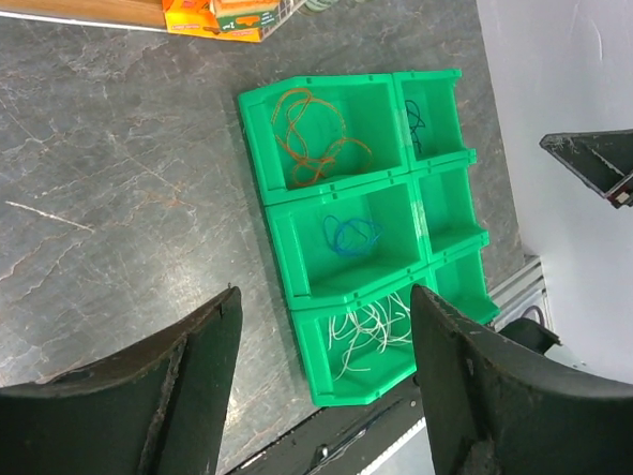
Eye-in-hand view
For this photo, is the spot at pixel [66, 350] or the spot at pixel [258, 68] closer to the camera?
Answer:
spot at pixel [66, 350]
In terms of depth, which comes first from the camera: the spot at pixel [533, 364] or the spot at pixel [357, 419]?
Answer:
spot at pixel [533, 364]
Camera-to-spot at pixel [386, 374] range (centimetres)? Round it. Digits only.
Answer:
50
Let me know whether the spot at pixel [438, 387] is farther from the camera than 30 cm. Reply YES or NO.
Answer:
NO
